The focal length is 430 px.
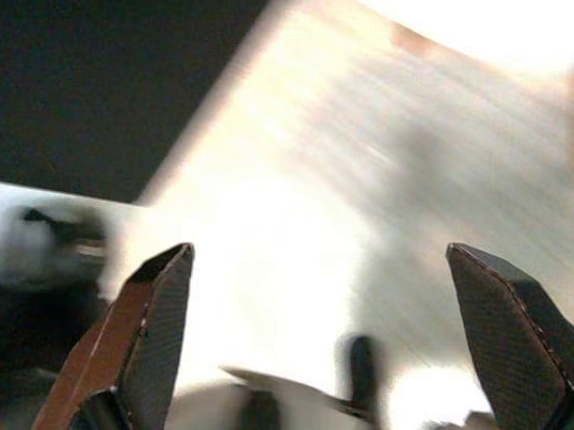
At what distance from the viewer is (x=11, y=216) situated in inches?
35.58

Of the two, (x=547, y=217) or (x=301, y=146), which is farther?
(x=301, y=146)

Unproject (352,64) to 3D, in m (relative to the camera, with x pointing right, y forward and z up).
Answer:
(0.117, 0.768, 0.267)

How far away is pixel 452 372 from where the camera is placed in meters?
0.628

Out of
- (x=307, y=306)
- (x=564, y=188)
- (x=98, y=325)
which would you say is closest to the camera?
(x=98, y=325)

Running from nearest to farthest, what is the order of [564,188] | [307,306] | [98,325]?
[98,325], [564,188], [307,306]

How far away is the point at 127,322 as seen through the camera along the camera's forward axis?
0.258ft

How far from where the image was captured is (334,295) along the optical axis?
0.744 metres

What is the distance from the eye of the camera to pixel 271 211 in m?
0.827

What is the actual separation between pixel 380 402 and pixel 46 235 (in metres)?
0.728

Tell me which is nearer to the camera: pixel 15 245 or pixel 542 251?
pixel 542 251

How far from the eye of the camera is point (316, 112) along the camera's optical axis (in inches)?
31.48

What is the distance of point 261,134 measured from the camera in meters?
0.859

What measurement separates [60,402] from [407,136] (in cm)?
69.4

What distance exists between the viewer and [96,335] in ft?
0.252

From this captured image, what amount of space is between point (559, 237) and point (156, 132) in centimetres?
72.8

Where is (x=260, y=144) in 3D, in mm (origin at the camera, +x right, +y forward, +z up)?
(-51, 857, 139)

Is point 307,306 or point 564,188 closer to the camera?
point 564,188

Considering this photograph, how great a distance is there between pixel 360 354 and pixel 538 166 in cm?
38.0

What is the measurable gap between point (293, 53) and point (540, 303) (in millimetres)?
827

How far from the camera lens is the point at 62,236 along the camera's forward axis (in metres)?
0.922

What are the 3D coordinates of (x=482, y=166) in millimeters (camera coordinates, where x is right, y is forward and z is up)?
(285, 634, 70)

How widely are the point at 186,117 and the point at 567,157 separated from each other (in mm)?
686
